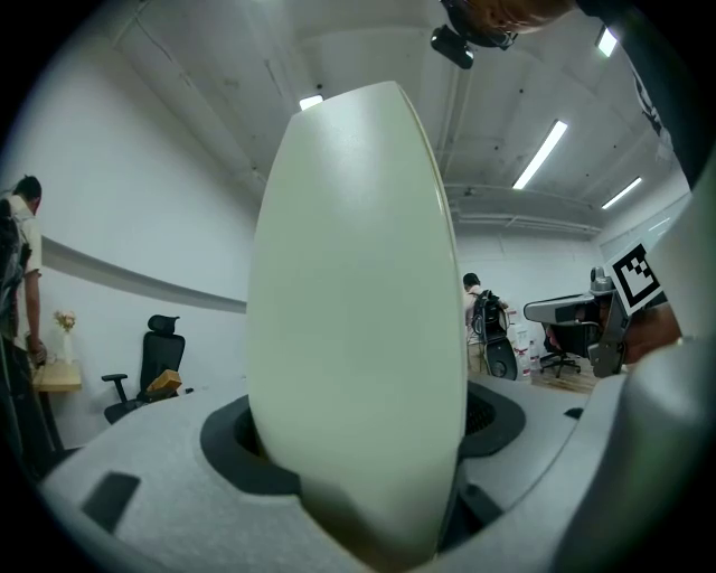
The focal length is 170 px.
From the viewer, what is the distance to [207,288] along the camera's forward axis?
57.87 inches

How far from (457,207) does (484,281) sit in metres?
1.445

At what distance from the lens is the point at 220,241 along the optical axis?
165.9 centimetres

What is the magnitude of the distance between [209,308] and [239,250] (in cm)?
85.9

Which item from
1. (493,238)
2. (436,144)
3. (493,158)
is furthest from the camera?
(493,238)

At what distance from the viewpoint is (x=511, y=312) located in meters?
2.545

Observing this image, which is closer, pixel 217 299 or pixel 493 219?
pixel 217 299

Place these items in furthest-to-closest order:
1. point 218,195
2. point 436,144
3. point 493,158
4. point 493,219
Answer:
point 493,219, point 493,158, point 436,144, point 218,195

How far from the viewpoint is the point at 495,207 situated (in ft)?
8.777

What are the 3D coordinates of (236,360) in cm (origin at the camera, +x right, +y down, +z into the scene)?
(-168.9, 100.6, 187.7)

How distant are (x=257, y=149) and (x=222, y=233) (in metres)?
1.165

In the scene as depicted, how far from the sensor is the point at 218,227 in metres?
1.608

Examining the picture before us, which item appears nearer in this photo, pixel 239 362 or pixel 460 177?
pixel 239 362

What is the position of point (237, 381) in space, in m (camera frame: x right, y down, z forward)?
(-1.681, 1.284, 1.821)

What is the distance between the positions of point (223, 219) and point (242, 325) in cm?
143.7

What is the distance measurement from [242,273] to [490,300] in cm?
292.9

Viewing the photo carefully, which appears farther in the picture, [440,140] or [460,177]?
[460,177]

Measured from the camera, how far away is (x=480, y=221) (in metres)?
2.570

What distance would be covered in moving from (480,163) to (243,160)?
3.572 meters

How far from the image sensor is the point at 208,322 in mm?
1539

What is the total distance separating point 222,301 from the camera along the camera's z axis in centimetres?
177.0

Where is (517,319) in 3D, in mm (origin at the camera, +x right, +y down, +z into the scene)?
(2970, 627, 2525)

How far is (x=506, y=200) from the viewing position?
2656 millimetres
